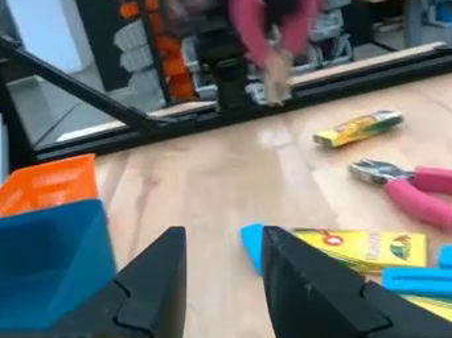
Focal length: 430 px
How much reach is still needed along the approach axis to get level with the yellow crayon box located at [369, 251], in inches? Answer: 6.7 in
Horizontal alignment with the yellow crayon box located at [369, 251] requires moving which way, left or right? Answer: right
